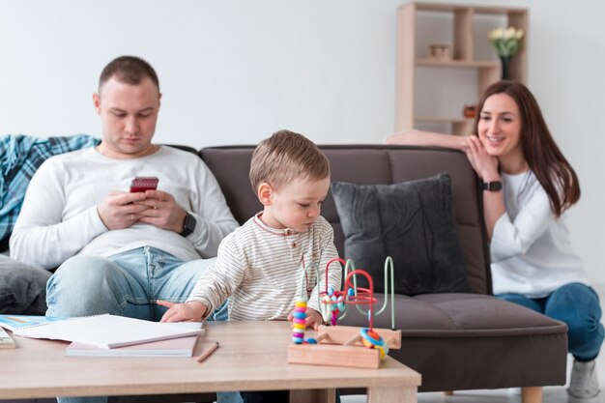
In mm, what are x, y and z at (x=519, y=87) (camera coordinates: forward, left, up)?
(2875, -758, 398)

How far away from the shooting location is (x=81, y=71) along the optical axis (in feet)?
16.7

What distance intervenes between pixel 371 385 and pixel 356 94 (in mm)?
4627

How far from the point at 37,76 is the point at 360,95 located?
2.14 m

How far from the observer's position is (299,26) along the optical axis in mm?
5527

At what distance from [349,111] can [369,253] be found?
3.22m

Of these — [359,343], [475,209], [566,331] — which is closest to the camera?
[359,343]

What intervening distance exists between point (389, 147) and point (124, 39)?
2.81 metres

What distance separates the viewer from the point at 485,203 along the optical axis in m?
2.81

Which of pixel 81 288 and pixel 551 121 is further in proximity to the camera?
pixel 551 121

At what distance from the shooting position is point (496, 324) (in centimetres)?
223

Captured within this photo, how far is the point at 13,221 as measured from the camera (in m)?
2.53

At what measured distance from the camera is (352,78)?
5.69 meters

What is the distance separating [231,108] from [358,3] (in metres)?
1.18

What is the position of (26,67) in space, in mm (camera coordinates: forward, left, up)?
(4996, 1675, 815)

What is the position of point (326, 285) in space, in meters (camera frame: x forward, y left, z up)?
(1.51, -0.04, -0.15)

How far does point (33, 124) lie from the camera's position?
500 centimetres

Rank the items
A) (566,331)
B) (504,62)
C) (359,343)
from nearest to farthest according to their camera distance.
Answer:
(359,343)
(566,331)
(504,62)

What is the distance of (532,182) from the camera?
2785mm

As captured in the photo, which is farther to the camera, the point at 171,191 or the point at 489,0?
the point at 489,0

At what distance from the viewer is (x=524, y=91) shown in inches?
113

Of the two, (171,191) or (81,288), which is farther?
(171,191)

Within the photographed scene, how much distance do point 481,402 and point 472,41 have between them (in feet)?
11.3
